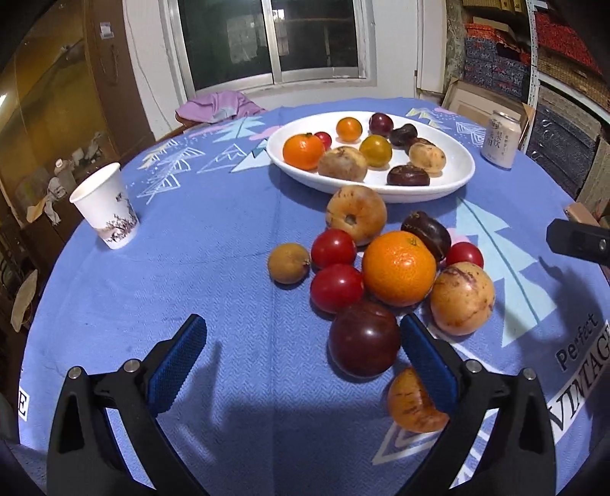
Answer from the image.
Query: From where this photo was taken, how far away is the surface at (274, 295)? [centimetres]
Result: ~15.8 cm
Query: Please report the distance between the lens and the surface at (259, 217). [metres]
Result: ~0.219 m
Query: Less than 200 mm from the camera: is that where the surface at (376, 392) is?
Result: yes
